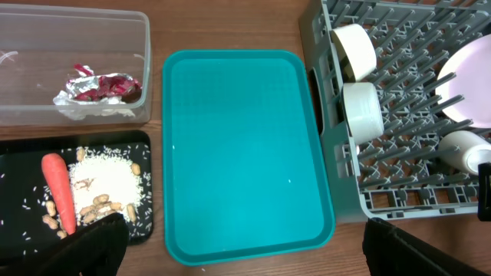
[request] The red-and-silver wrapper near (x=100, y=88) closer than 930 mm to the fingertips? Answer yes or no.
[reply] Yes
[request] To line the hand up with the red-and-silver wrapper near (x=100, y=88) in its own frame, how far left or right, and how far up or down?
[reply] Left: 246 mm, then down: 36 mm
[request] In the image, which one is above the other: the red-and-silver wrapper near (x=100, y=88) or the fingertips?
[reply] The red-and-silver wrapper near (x=100, y=88)
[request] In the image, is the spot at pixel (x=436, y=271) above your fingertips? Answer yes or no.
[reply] No
